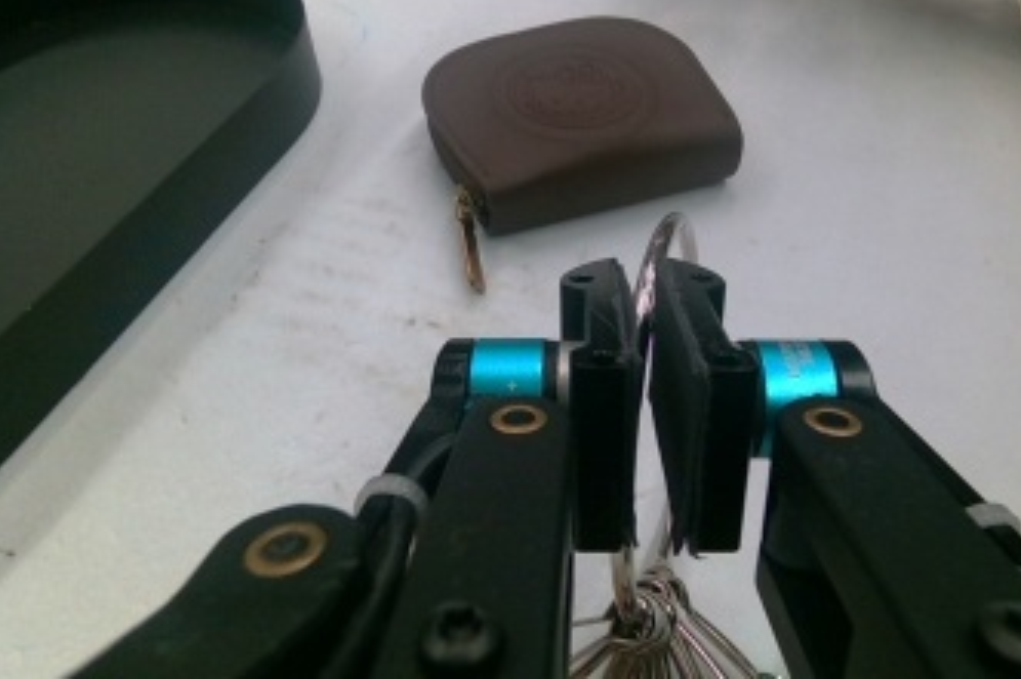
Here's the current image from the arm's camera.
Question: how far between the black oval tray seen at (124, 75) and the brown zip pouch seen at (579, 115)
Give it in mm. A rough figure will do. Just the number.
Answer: 197

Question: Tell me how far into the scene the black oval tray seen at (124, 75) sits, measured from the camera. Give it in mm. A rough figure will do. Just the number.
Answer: 276

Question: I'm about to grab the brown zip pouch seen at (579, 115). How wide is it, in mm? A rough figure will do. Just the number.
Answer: 106

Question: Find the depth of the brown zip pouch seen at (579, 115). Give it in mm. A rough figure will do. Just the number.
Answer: 233

